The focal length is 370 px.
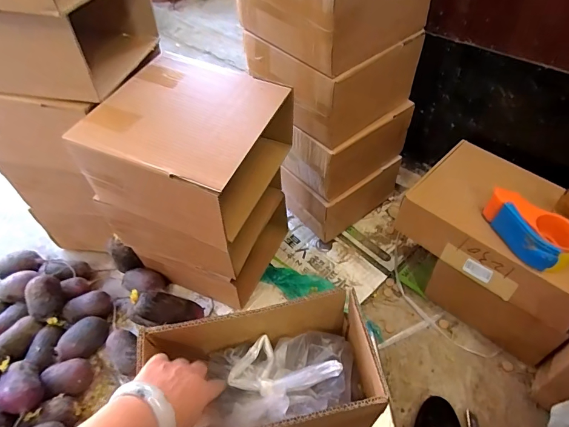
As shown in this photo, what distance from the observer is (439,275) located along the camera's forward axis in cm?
79.5

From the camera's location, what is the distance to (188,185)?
1.678 feet

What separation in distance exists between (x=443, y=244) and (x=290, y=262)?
367mm

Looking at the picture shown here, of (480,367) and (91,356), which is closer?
(480,367)

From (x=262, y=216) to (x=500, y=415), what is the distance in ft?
1.955

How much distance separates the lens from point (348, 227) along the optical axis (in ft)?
3.132

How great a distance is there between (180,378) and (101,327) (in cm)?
47.7

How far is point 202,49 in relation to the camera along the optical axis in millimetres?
1711

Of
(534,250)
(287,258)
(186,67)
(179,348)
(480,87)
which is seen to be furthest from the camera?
(287,258)

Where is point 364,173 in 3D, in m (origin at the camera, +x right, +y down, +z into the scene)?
(0.184, -0.090, 0.834)

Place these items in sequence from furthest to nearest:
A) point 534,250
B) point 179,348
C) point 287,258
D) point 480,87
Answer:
point 287,258
point 480,87
point 534,250
point 179,348

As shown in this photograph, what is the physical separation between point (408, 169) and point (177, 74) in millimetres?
668

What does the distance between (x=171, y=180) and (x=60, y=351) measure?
19.60 inches

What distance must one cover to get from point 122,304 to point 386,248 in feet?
2.053

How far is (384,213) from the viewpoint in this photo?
0.982 meters

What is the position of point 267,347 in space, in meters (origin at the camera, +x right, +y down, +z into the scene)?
(-0.021, 0.175, 0.487)

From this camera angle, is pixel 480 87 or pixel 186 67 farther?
pixel 480 87

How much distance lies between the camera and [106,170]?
1.859ft

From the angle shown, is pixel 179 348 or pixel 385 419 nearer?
pixel 179 348

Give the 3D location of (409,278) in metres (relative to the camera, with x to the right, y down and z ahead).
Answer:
(0.293, 0.152, 0.842)

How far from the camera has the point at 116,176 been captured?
0.561 meters

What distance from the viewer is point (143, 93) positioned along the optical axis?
0.616 m

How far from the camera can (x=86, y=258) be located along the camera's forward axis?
3.240ft
